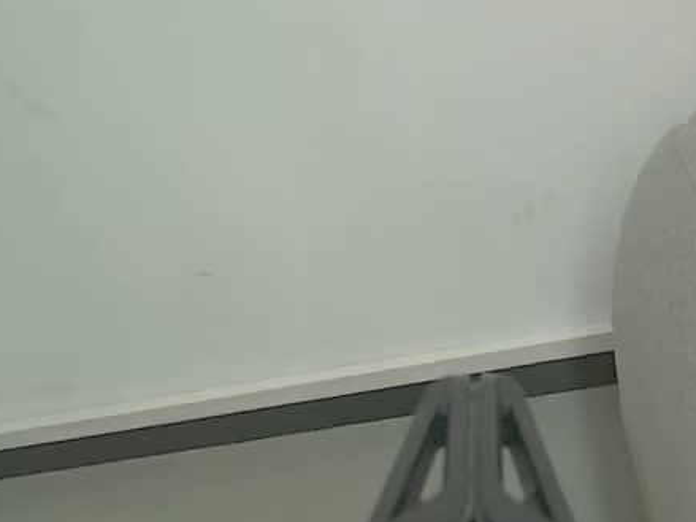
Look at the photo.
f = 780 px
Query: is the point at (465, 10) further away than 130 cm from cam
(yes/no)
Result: No
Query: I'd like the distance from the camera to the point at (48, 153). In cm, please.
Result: 67.2 cm
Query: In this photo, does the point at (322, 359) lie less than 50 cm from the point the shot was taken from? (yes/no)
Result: No
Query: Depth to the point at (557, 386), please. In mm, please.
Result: 733 mm
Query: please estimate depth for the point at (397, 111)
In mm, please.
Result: 619 mm
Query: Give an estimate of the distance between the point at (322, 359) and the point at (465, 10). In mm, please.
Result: 350 mm
